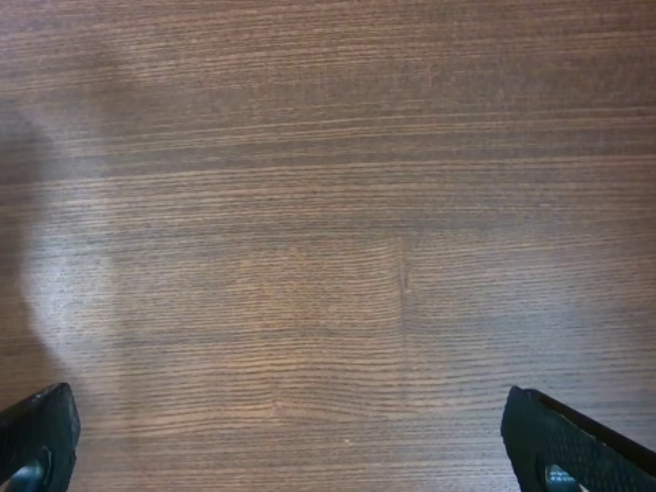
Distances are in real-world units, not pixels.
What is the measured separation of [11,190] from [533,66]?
0.317 m

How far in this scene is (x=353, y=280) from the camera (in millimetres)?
257

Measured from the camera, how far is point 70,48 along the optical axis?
0.254 metres

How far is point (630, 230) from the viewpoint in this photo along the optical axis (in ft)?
0.871

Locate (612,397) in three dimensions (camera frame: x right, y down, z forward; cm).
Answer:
(16.2, 8.6, 26.1)

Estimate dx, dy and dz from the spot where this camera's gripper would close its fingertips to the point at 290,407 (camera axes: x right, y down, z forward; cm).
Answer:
(-1.6, 5.8, 15.7)

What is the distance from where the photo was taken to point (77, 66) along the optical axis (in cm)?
25.4

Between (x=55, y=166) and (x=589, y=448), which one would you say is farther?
(x=55, y=166)

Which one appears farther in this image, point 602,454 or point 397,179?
point 397,179

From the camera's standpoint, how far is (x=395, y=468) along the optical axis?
253mm

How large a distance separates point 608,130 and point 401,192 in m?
0.127

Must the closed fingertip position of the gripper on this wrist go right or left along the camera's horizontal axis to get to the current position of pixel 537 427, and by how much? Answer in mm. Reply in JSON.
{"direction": "right", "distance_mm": 46}

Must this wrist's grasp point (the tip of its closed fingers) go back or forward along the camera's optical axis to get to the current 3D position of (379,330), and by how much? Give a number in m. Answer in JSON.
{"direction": "forward", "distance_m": 0.161}

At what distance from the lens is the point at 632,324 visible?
0.863ft

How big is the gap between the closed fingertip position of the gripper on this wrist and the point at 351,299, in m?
0.162

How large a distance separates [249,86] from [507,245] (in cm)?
17.7

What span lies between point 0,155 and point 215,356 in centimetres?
17.5

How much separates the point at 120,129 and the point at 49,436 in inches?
8.48

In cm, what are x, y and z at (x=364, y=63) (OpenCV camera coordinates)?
(2.1, -10.8, 26.2)

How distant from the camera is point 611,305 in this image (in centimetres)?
26.3

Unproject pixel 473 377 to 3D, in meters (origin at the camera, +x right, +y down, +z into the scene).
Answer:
(0.082, 0.075, 0.257)

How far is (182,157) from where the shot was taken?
0.836 feet

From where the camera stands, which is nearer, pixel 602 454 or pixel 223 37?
pixel 602 454

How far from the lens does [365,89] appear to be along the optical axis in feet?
0.859
